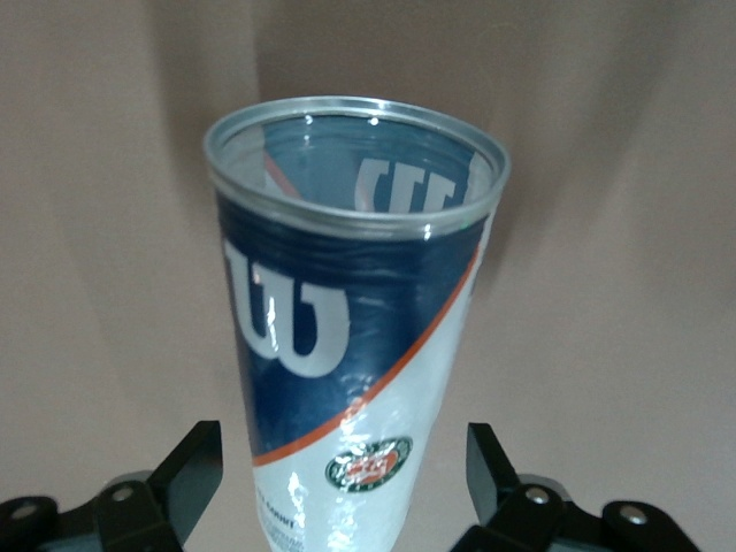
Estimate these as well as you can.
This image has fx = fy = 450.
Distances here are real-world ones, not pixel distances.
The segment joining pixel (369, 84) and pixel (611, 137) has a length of 8 cm.
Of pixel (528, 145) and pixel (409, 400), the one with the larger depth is pixel (528, 145).
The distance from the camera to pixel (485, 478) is 13 cm.
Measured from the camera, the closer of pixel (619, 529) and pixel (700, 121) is pixel (619, 529).
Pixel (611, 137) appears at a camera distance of 15 cm.
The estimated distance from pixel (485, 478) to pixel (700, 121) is 13 cm.
